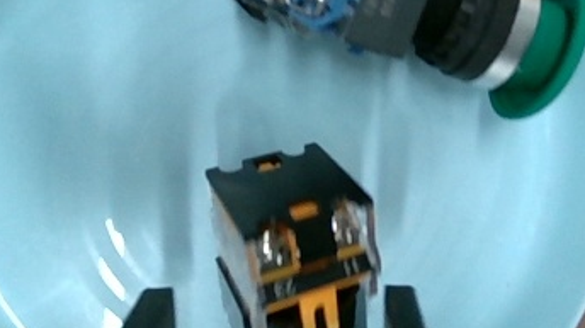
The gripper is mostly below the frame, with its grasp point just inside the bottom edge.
Taken left-right from the claw, the light blue plate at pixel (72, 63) is located 50 mm to the left.
In the gripper's camera frame, the direction toward the light blue plate is up.
The light blue plate lies at roughly 158 mm from the camera.
